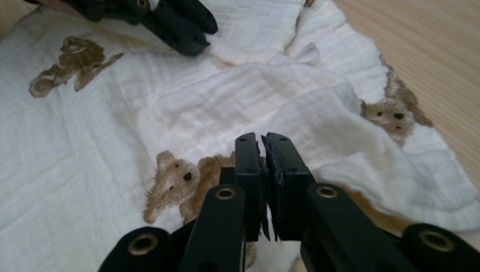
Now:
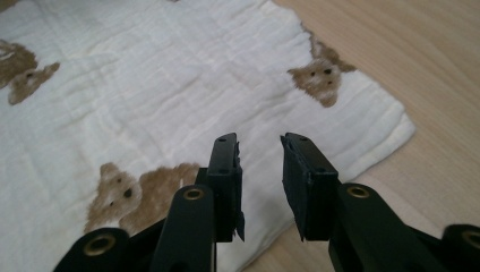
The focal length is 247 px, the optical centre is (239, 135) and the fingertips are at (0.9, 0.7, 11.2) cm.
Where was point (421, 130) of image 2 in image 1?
out of view
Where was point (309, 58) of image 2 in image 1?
[381, 95]
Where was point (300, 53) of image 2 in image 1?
[371, 88]
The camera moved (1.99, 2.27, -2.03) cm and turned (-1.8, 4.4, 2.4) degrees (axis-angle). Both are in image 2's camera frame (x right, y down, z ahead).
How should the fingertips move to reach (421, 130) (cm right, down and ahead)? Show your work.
In image 1: out of view, so can't triangulate
Depth ≈ 14.8 cm
Right of the camera = (x − centre x) × depth ÷ focal length = (421 − 239) × 14.8 ÷ 247 = 10.9 cm
Down from the camera = (y − centre y) × depth ÷ focal length = (130 − 135) × 14.8 ÷ 247 = -0.3 cm
Offset = (right, down, depth) − fingertips = (10.9, -0.3, 14.8) − (0.9, 0.7, 11.2) = (10.0, -1.0, 3.6) cm
Is that point where the fingertips would close? no
